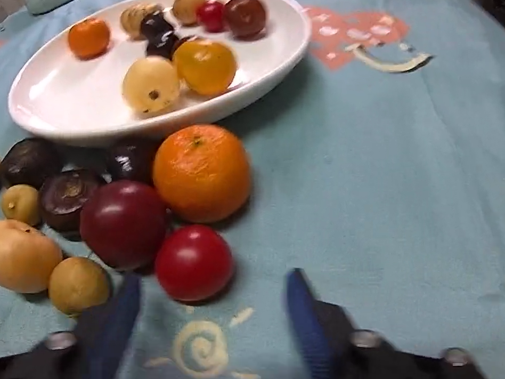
Someone sharing the camera's viewpoint is told to glance toward the white oval plate at (68, 99). With 12 o'clock straight ahead, should they glance nearer 9 o'clock or 3 o'clock? Format: JSON Answer: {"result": "9 o'clock"}
If y grows downward from the top of the photo, does the fruit at (202, 171) have a smaller y than the small red tomato at (193, 265)? Format: JSON Answer: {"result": "yes"}
